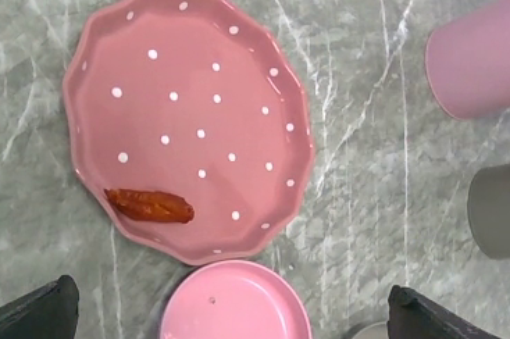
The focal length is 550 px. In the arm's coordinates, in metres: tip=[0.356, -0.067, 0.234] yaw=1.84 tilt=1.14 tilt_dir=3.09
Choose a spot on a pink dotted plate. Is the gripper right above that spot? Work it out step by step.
Pink dotted plate: pixel (185, 96)
Going straight down, the gripper lands at: (43, 306)
Offset right in the picture: about 0.084 m
Offset up in the picture: about 0.151 m
Picture right, in the arm's axes = (cos(yaw), sin(yaw)) = (cos(1.84), sin(1.84)) = (-0.266, 0.964)
Picture up, in the arm's axes = (-sin(yaw), cos(yaw)) = (-0.964, -0.266)
Move = offset right * picture right + offset up * picture up = 0.084 * (-0.266, 0.964) + 0.151 * (-0.964, -0.266) = (-0.168, 0.041) m
Target = tip + move = (0.356, -0.067) + (-0.168, 0.041) = (0.188, -0.026) m
Length of the move = sqrt((-0.168)^2 + 0.041^2) = 0.173 m
Lined up (within 0.02 m)? 0.173 >= 0.02, so no
